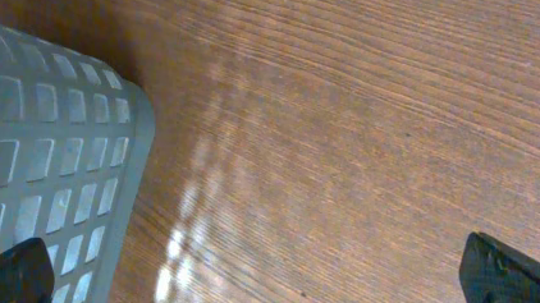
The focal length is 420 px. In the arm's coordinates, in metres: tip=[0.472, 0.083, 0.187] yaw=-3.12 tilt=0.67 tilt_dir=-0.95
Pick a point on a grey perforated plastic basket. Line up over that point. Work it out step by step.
Grey perforated plastic basket: at (0, 124)
Spot straight below the gripper: (379, 187)
Error right in the picture ≈ -0.153 m
Error up in the picture ≈ 0.036 m
Picture right, in the arm's axes = (cos(yaw), sin(yaw)) = (cos(-3.12), sin(-3.12)) = (-1.000, -0.022)
Picture up, in the arm's axes = (-sin(yaw), cos(yaw)) = (0.022, -1.000)
Move = error right × picture right + error up × picture up = -0.153 × (-1.000, -0.022) + 0.036 × (0.022, -1.000) = (0.154, -0.033) m
New position = tip + move = (0.472, 0.083) + (0.154, -0.033) = (0.626, 0.050) m
Distance to move = √(0.154² + (-0.033)²) = 0.157 m
Already lined up (within 0.02 m)? 0.157 ≥ 0.02, so no
